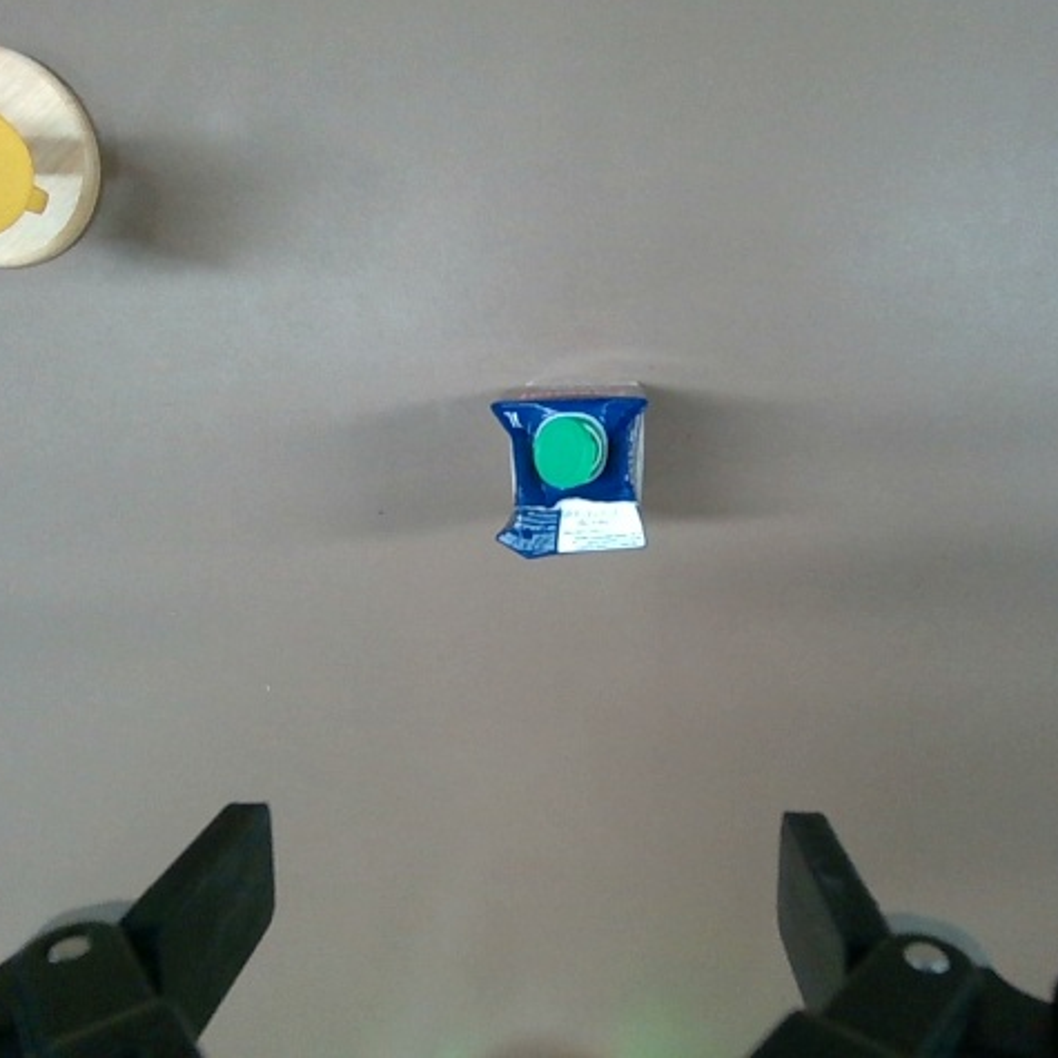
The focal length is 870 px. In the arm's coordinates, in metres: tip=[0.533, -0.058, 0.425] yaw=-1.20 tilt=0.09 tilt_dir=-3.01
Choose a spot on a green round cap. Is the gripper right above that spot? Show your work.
Green round cap: at (571, 444)
Spot straight below the gripper: (580, 514)
Offset right in the image: about 0.002 m
Offset up in the image: about 0.063 m
Image right, in the arm's axes = (cos(yaw), sin(yaw)) = (cos(-1.20), sin(-1.20)) = (0.362, -0.932)
Image up, in the arm's axes = (-sin(yaw), cos(yaw)) = (0.932, 0.362)
Move = offset right * image right + offset up * image up = 0.002 * (0.362, -0.932) + 0.063 * (0.932, 0.362) = (0.059, 0.021) m
New position = tip + move = (0.533, -0.058) + (0.059, 0.021) = (0.592, -0.037) m
Distance to move = sqrt(0.059^2 + 0.021^2) = 0.063 m
Lined up (within 0.02 m)? 0.063 >= 0.02, so no
